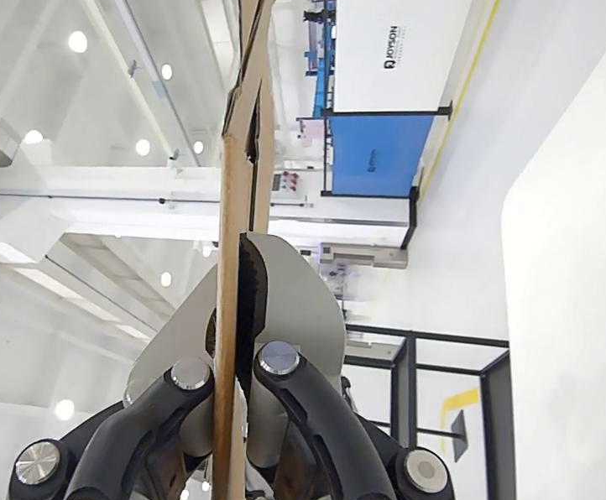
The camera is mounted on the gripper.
What's the depth of point 310,428 in this frame? No need to be exact.
Answer:
7 cm
camera to point 398,114 distance pls
No need to be exact.
Answer:
369 cm
Between point 603,185 and point 455,101, which is further from where the shot was taken?
Answer:
Point 455,101
I'd like the distance from the camera to point 182,428. No need to be exact.
Answer:
8 cm
Judging from the image, how far is point 588,236 from point 603,185? No need to be exact.
Answer:
6 cm
Is point 141,469 at less than 3 cm from the camera? (Y/N)
Answer:
N
How far apart, point to point, are point 455,101 and point 310,428? No need to be exact.
Answer:
392 cm
